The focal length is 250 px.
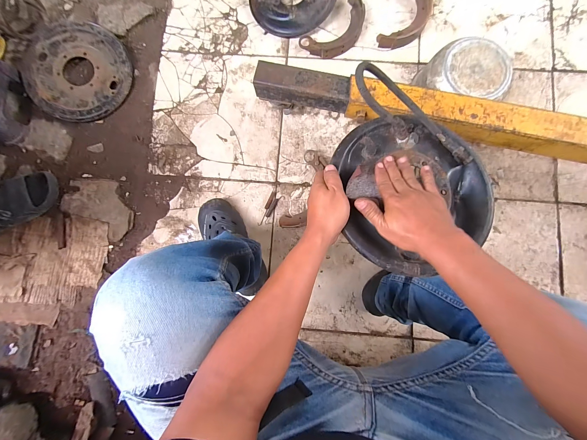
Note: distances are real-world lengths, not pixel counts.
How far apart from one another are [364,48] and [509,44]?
43.6cm

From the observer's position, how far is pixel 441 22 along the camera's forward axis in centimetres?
76.0

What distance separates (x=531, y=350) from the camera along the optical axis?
0.761 ft

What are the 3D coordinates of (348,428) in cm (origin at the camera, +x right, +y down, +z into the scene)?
(6.9, 26.0, 30.8)

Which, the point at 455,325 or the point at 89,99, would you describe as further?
the point at 89,99

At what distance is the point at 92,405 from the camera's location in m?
0.63

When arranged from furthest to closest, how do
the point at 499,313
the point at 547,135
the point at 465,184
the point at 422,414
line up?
1. the point at 547,135
2. the point at 465,184
3. the point at 422,414
4. the point at 499,313

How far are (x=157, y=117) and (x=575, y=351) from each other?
95.4cm

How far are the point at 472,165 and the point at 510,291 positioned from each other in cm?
25.0

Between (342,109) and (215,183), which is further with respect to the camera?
(215,183)

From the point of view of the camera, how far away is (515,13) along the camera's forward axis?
2.481 ft

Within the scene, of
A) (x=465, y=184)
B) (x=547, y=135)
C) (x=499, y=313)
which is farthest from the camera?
(x=547, y=135)

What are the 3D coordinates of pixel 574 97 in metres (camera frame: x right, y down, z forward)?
(0.827, -0.360, 0.729)

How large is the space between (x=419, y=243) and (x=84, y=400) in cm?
89.1

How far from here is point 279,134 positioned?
744 millimetres

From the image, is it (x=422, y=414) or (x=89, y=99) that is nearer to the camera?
(x=422, y=414)

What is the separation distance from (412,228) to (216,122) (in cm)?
65.4

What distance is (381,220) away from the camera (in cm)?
35.3

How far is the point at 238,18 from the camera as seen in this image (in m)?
0.78

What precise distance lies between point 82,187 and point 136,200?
154 mm

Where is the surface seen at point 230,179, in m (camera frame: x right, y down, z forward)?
(-0.189, -0.121, 0.736)

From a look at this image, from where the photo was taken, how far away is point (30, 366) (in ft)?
2.12

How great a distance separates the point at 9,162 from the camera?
0.74m
